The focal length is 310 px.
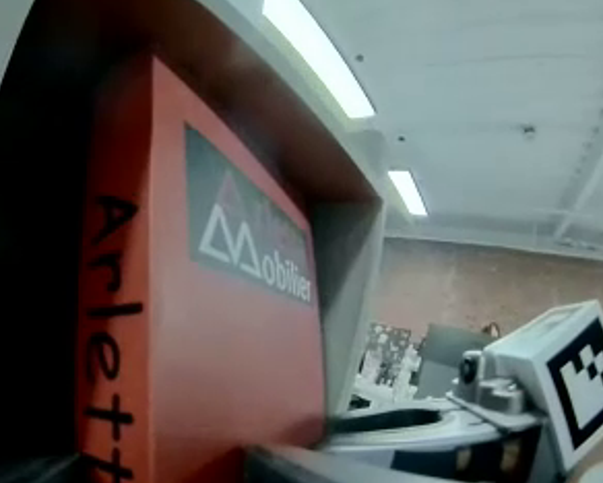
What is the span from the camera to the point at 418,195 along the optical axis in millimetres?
3709

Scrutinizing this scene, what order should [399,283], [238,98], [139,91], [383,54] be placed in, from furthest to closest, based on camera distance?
[399,283]
[383,54]
[238,98]
[139,91]

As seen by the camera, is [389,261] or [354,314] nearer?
[354,314]

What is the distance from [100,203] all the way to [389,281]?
5.292 metres

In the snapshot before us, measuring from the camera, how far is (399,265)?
16.895ft

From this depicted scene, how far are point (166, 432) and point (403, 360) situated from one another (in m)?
2.321

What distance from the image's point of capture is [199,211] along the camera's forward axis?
0.118 meters

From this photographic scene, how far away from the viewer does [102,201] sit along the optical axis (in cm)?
9.7

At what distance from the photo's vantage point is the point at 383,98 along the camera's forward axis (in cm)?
267.3

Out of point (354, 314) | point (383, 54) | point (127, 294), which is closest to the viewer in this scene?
point (127, 294)

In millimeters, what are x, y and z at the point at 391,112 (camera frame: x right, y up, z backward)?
(811, 1098, -2843)

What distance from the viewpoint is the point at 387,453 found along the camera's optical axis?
0.151m

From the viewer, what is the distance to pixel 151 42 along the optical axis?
10.4 cm

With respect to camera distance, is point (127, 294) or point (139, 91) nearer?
point (127, 294)

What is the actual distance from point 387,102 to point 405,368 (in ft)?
6.692

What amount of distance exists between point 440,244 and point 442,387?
3.436 m

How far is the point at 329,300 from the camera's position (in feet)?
0.852

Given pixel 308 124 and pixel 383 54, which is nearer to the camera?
pixel 308 124

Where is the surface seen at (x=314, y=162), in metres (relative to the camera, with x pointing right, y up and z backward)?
(0.010, 0.050, -0.207)

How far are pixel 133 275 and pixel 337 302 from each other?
19.1 centimetres

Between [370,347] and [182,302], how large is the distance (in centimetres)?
232.2

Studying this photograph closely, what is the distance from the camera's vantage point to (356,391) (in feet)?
6.453

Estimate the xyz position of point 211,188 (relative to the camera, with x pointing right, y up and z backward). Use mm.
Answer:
(-36, 23, -128)
